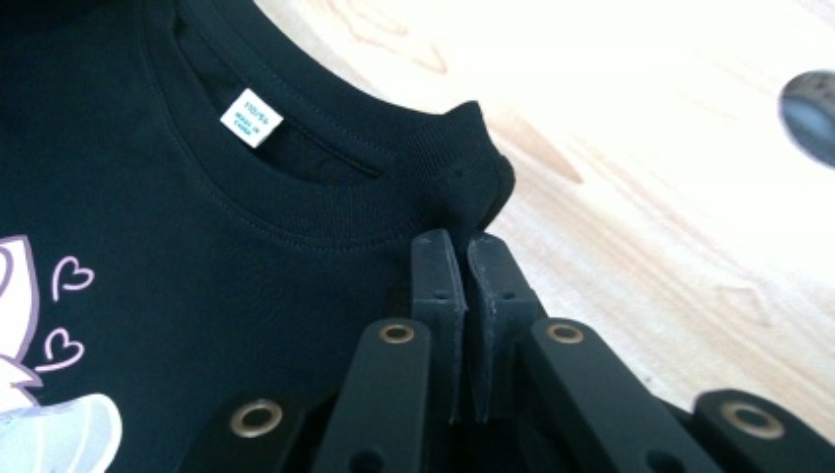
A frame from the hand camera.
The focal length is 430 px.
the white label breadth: 1.4 cm.
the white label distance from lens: 12.5 cm.
